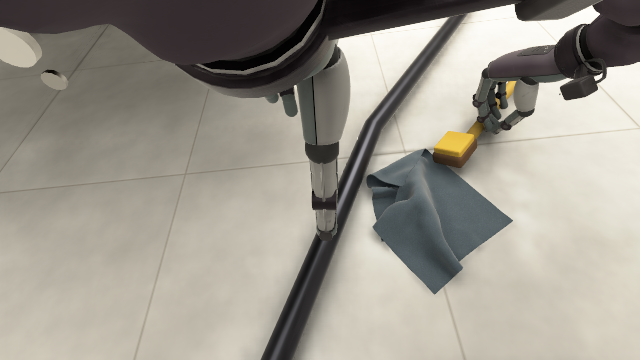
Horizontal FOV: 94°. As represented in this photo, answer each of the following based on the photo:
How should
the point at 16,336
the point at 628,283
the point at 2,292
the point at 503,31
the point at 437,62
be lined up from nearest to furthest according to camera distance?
the point at 628,283
the point at 16,336
the point at 2,292
the point at 437,62
the point at 503,31

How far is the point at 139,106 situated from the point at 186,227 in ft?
1.231

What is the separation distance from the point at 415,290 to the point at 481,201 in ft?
0.582

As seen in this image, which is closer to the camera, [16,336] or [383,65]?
[16,336]

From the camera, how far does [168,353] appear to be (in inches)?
14.81

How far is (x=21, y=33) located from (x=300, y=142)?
0.387 metres

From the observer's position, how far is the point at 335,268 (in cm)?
41.9

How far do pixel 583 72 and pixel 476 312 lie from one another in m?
0.305

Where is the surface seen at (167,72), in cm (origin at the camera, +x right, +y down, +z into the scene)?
(-38.7, -27.3, 75.7)

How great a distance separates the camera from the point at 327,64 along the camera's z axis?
0.500ft

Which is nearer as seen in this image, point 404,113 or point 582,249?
point 582,249

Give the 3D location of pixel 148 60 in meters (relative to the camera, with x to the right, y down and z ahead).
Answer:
(-0.461, -0.321, 0.801)

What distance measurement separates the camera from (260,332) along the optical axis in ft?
1.246

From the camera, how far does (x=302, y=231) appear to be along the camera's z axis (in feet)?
1.501

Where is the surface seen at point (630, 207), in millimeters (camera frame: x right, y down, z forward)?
(446, 39, 428)

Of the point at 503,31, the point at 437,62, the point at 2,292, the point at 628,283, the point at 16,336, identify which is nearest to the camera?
the point at 628,283

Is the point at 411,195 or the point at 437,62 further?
the point at 437,62

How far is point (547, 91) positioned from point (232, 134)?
626 millimetres

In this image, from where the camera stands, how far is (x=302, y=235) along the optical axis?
0.454 m

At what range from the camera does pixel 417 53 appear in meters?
0.698

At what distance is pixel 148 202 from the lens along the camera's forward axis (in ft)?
1.705

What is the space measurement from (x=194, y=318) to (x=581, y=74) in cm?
55.1

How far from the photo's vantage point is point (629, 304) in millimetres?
358
